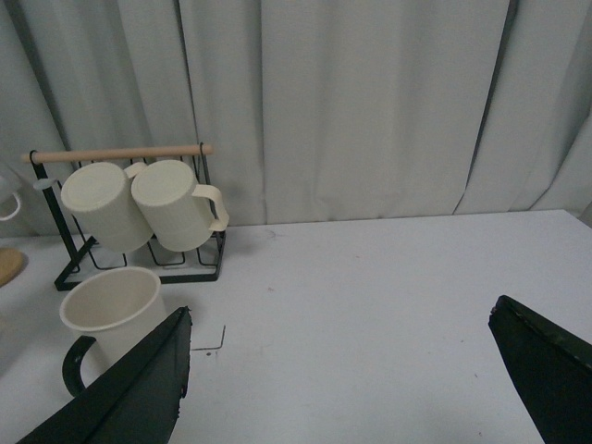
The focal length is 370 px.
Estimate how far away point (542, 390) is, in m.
0.08
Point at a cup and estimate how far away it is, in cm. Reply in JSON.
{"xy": [173, 203], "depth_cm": 41.9}
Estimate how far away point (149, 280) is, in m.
0.40
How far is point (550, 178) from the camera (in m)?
0.62
